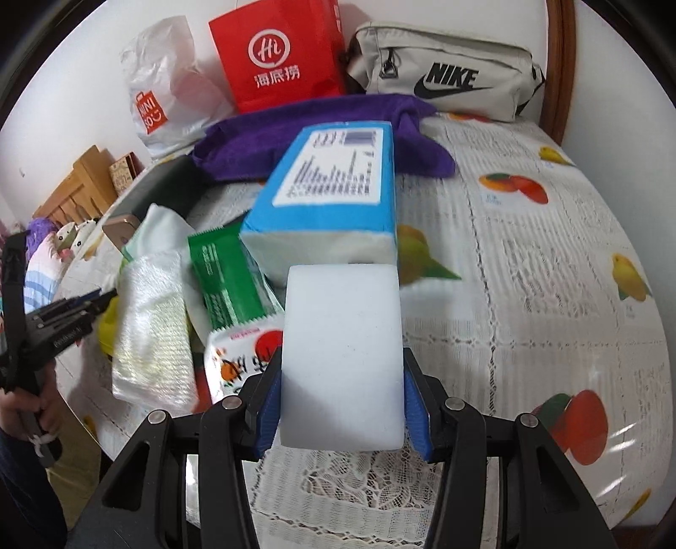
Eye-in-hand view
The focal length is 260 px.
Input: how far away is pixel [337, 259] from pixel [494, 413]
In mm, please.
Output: They're about 129 mm apart.
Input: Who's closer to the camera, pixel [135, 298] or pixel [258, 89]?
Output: Looks like pixel [135, 298].
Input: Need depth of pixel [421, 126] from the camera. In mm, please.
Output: The depth is 325 mm.
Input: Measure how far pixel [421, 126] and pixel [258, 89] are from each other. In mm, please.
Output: The distance is about 331 mm.
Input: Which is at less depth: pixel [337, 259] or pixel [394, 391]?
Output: The closer one is pixel [394, 391].
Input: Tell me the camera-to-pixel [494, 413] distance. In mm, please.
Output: 117 mm, roughly.
